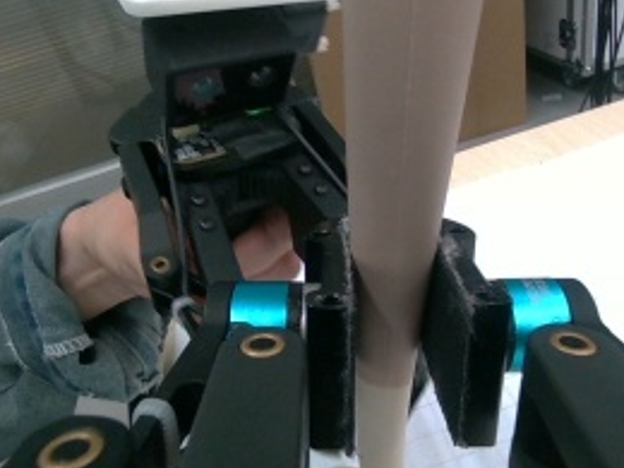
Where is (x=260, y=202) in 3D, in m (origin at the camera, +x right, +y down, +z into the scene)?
(-0.019, -0.012, 0.198)

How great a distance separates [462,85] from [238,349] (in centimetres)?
4.8

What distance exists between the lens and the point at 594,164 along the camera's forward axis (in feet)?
1.591

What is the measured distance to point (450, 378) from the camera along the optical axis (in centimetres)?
8.8

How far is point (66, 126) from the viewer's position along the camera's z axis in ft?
8.224

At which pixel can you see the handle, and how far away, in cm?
(399, 135), 7.4 cm

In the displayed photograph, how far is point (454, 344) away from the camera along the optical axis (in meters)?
0.085

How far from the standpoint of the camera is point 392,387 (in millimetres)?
120

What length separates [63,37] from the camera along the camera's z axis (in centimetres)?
232.6

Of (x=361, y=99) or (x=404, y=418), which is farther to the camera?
(x=404, y=418)

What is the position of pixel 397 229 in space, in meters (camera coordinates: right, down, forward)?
(0.014, -0.001, 0.085)

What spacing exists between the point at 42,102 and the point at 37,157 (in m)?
0.276

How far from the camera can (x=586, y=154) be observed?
1.652ft

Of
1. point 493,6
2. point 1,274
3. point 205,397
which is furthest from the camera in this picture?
point 493,6

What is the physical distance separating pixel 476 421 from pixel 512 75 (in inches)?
78.42

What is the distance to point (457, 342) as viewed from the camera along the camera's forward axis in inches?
3.32

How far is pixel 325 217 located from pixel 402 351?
2.82 inches

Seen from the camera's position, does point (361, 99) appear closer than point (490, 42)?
Yes
